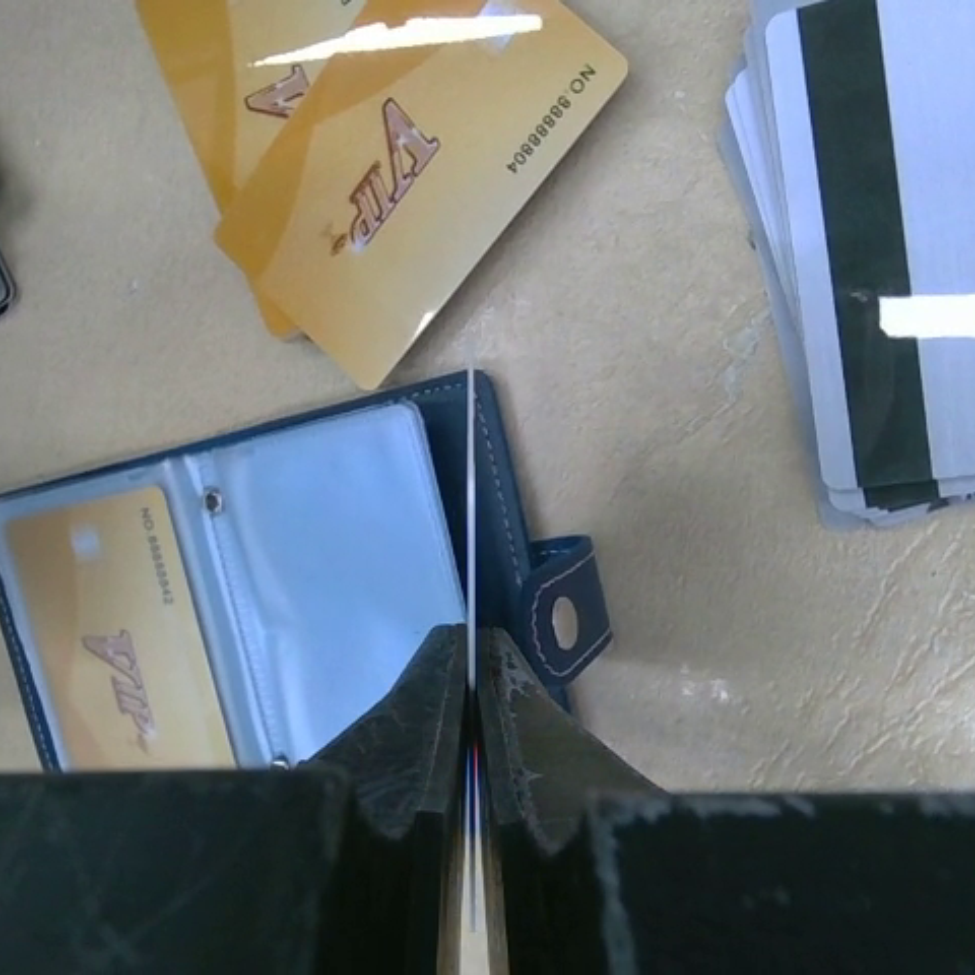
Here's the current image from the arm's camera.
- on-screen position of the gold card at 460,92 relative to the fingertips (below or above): above
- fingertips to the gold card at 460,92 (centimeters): 11
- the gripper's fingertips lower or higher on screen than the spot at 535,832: higher
